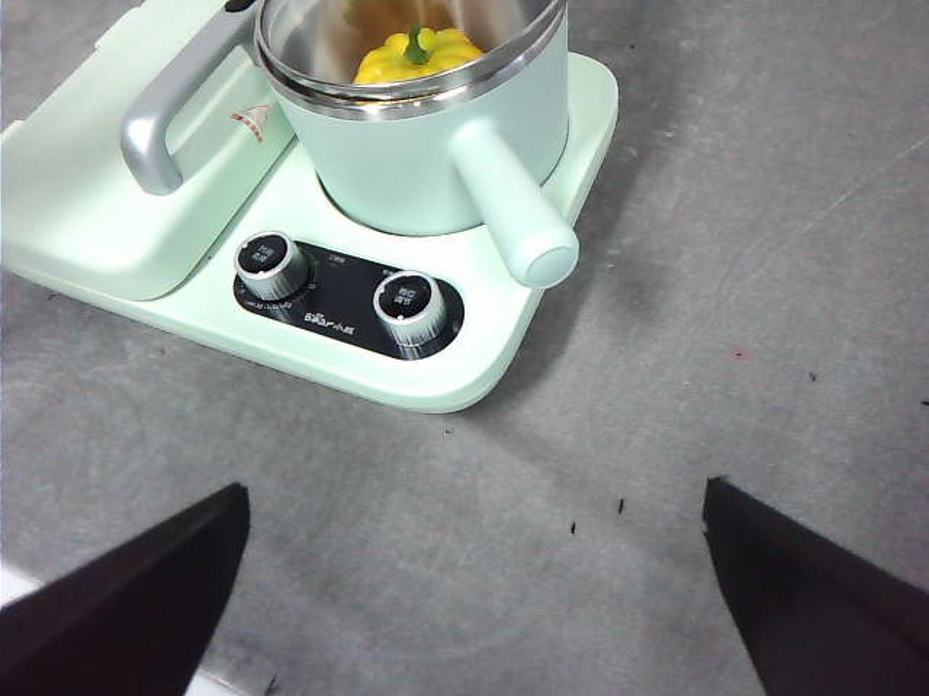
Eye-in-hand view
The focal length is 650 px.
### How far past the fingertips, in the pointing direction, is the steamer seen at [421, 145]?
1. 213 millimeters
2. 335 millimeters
1.

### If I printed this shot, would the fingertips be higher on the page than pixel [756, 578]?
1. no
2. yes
2.

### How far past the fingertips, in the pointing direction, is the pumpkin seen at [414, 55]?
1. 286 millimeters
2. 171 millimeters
1.

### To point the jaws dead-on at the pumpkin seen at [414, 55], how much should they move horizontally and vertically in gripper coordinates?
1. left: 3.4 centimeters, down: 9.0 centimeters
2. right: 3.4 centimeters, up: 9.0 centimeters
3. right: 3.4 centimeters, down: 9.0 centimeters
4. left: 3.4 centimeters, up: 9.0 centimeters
4.

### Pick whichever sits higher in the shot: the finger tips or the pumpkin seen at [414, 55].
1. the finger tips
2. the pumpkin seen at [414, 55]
2.

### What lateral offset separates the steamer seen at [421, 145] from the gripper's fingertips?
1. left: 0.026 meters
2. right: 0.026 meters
1.

